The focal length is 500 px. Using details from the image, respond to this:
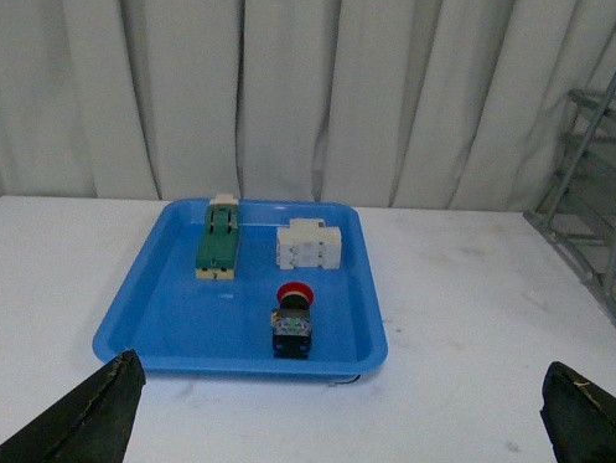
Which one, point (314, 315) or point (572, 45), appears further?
point (572, 45)

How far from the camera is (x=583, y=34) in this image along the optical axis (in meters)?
0.618

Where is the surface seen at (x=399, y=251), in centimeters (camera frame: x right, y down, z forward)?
(11.9, 2.6, 65.2)

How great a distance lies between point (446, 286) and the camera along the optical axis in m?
0.585

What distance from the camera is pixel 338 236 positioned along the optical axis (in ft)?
1.961

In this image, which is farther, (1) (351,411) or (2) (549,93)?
(2) (549,93)

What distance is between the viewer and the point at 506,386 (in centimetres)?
45.0

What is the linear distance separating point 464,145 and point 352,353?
1.218 ft

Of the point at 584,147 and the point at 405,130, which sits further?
the point at 405,130

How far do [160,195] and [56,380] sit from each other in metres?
0.360

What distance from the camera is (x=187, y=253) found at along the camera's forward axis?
0.618 metres

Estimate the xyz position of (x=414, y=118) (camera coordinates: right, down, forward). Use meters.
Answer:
(0.142, -0.151, 0.676)

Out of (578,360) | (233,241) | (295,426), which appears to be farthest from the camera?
(233,241)

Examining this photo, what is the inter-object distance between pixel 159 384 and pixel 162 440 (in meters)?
0.062

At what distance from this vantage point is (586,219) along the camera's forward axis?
61.0 centimetres

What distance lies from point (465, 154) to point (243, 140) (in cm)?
31.3

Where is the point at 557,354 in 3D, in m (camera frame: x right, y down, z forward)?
(0.246, 0.122, 0.490)

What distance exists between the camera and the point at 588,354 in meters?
0.493

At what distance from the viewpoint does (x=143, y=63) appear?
2.078ft

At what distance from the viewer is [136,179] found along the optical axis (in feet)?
2.345

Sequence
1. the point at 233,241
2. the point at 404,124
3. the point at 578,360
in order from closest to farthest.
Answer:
the point at 578,360 → the point at 233,241 → the point at 404,124

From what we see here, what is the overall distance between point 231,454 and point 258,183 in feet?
1.406
